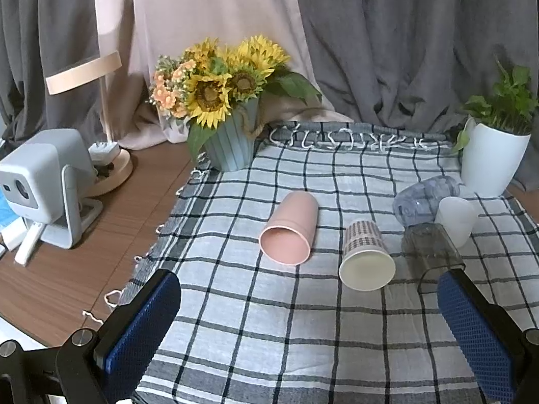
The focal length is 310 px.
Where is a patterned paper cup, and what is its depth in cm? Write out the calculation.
Location: (366, 257)
Edge pixels: (338, 269), (385, 246)
Size in the image = sqrt((385 - 338)^2 + (269 - 246)^2) = 52 px
Real size ≈ 6.8 cm
Depth = focal length * real size / size in the image = 310 * 6.8 / 52 = 40.5 cm
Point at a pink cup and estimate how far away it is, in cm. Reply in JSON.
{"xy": [290, 227], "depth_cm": 41.5}
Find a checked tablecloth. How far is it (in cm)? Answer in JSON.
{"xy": [313, 346], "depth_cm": 34.0}
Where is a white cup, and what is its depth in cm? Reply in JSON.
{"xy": [455, 220], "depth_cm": 44.2}
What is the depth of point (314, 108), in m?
0.770
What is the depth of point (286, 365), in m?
0.319
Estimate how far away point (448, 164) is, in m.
0.690
